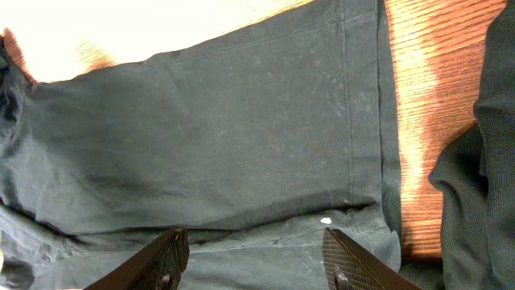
The separation between the fingertips and the long dark cloth garment at (224, 139) measures 15 centimeters.
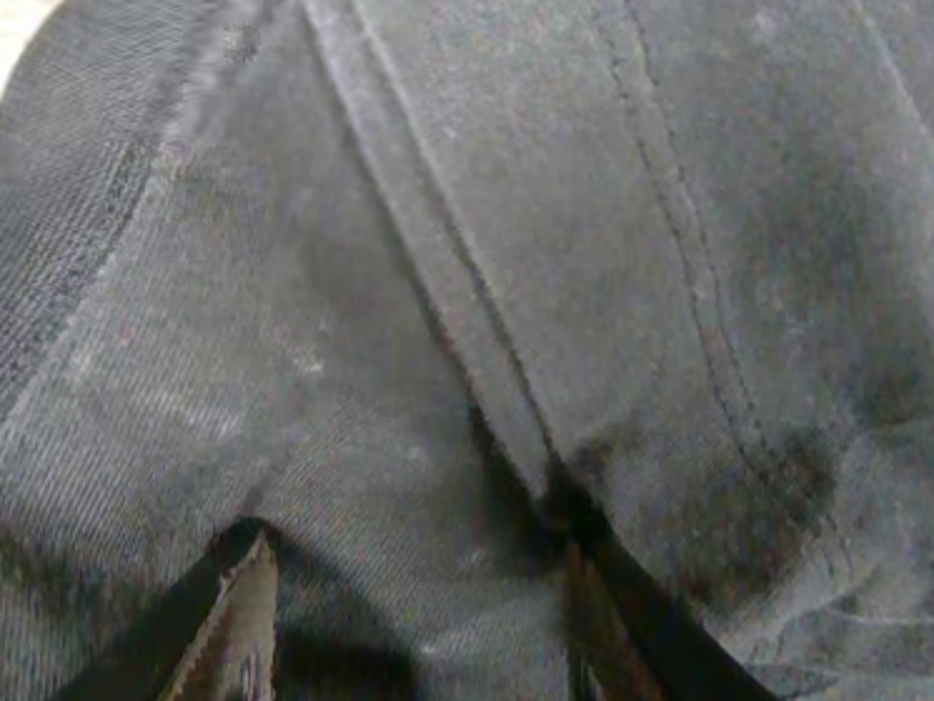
The separation between the fingertips and the long dark cloth garment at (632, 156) measures 6 centimeters.
